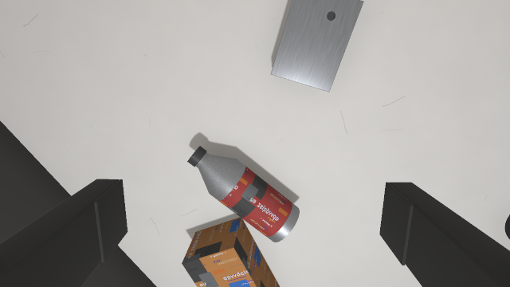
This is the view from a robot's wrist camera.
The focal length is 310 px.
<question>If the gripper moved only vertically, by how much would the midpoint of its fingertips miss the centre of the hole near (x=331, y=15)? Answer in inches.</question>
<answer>3.5</answer>
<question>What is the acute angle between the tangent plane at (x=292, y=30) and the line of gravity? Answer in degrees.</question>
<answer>90</answer>
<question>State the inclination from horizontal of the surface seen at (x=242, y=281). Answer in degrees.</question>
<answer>0</answer>
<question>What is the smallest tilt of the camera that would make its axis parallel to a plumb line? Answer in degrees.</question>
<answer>23</answer>
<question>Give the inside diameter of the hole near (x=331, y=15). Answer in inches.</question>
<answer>0.4</answer>
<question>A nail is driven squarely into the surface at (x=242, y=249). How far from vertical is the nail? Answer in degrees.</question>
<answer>90</answer>
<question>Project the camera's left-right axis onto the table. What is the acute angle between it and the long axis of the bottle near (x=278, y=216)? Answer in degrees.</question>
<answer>40</answer>
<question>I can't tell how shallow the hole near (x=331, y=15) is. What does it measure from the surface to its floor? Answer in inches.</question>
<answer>0.8</answer>
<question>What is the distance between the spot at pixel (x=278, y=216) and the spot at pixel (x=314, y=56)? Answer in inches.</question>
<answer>9.0</answer>
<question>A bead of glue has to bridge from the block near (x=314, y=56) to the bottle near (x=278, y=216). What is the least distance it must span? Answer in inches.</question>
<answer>5.4</answer>
